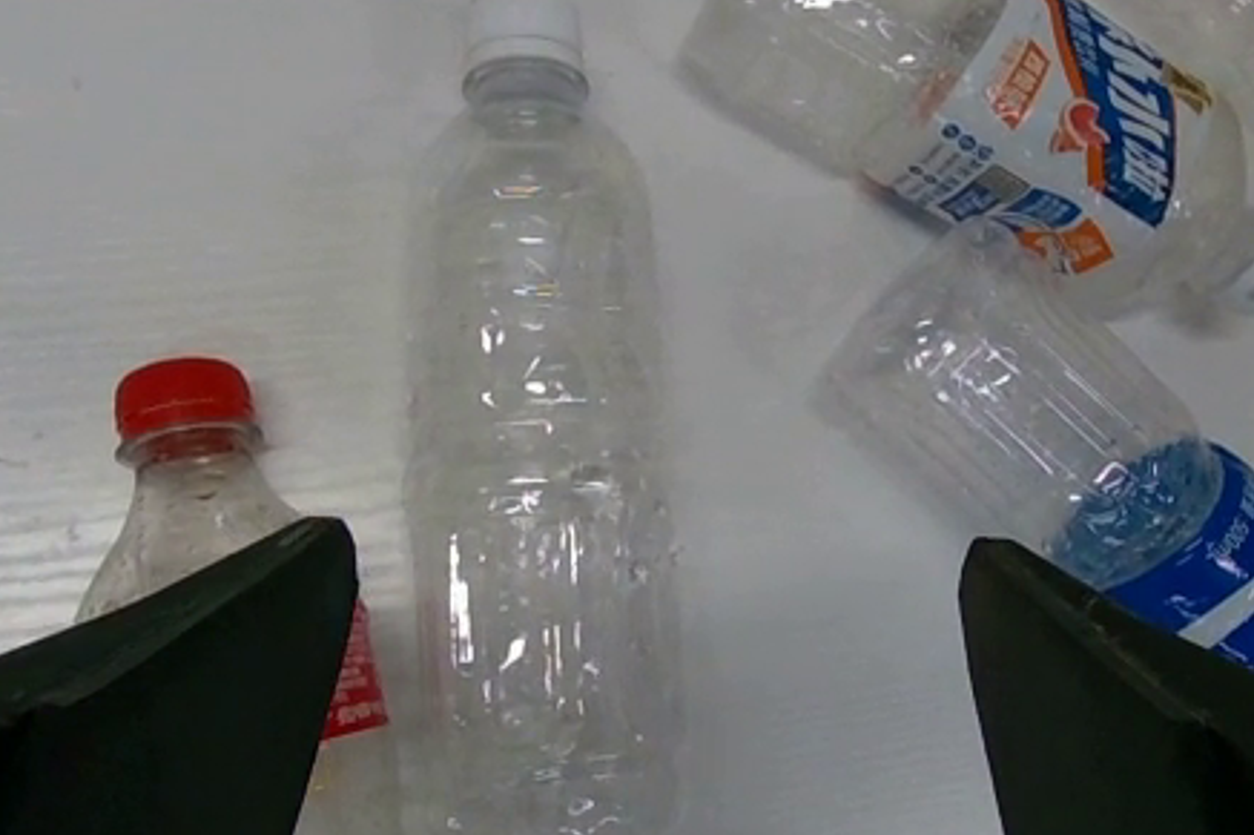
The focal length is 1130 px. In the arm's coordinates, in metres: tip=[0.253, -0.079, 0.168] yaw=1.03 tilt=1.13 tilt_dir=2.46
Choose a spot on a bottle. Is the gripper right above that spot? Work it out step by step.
Bottle: at (922, 64)
Going straight down, the gripper lands at: (494, 617)
Gap right in the image: about 0.097 m
Gap up in the image: about 0.145 m
Image right, in the arm's axes = (cos(yaw), sin(yaw)) = (cos(1.03), sin(1.03)) = (0.515, 0.857)
Image up, in the arm's axes = (-sin(yaw), cos(yaw)) = (-0.857, 0.515)
Move = gap right * image right + gap up * image up = 0.097 * (0.515, 0.857) + 0.145 * (-0.857, 0.515) = (-0.074, 0.158) m
New position = tip + move = (0.253, -0.079) + (-0.074, 0.158) = (0.179, 0.079) m
Length of the move = sqrt((-0.074)^2 + 0.158^2) = 0.174 m
Lined up (within 0.02 m)? 0.174 >= 0.02, so no
